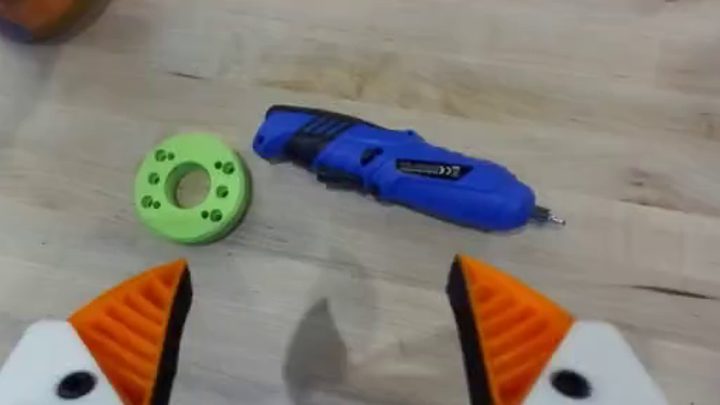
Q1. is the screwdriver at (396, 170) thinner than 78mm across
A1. Yes

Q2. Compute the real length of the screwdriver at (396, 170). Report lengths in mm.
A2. ~219mm

